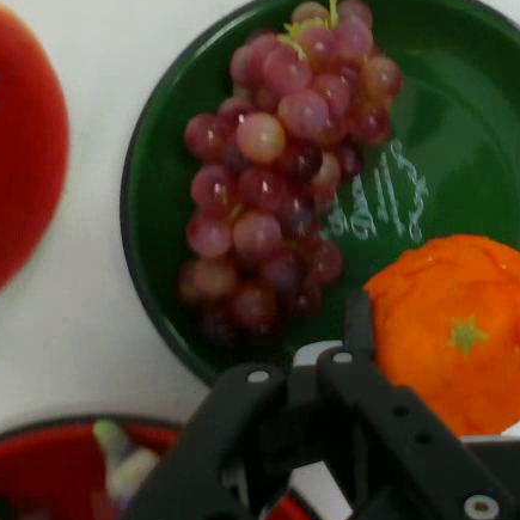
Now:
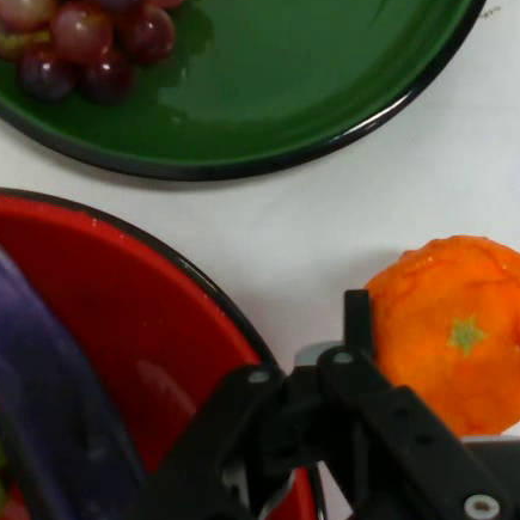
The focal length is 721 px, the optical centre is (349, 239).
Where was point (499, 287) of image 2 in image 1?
moved
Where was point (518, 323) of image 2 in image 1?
moved
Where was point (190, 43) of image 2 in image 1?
[330, 300]
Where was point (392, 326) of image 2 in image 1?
moved
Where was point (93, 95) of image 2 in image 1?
[252, 344]
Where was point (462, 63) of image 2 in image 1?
out of view
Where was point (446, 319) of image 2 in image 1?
moved
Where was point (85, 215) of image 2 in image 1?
hidden
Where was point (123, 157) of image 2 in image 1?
hidden
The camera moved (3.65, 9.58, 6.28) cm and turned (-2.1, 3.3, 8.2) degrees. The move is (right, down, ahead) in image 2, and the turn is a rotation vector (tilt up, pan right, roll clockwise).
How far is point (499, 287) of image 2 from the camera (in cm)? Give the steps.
Same point in image 1: it moved, so can't triangulate
Depth ≈ 18.4 cm
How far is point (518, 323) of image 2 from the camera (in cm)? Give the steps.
Same point in image 1: it moved, so can't triangulate
Depth ≈ 18.0 cm
